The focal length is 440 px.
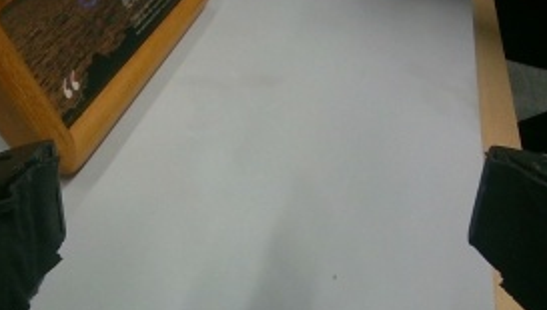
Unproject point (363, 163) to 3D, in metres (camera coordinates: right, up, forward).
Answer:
(0.044, -0.004, 0.220)

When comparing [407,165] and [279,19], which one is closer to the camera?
[407,165]

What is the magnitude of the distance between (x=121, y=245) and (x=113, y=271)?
0.011 meters

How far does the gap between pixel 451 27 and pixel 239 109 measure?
201 mm

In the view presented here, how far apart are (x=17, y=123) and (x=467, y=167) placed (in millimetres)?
212

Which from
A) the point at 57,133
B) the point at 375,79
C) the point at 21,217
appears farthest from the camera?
the point at 375,79

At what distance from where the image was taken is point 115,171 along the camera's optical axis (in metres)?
0.181

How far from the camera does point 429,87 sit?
27.8 centimetres

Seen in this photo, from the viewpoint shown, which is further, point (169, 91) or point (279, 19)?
point (279, 19)

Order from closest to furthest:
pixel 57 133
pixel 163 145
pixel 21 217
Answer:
pixel 21 217, pixel 57 133, pixel 163 145

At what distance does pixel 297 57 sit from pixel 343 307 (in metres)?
0.154

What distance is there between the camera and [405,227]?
0.653 ft

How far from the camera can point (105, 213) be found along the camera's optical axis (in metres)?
0.167

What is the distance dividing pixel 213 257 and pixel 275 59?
0.450 ft

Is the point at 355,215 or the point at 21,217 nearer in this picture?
the point at 21,217

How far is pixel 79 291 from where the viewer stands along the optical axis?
145mm

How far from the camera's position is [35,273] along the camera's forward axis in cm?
7.2

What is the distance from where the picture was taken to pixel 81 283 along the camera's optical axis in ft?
0.481

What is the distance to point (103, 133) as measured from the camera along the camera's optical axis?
181 millimetres

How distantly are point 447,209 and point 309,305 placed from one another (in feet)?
0.292

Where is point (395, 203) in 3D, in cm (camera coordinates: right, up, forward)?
(5.5, -2.2, 20.7)

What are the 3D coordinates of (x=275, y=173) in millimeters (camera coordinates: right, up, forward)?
(0, -8, 202)

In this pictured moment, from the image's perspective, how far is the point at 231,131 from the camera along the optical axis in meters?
0.213
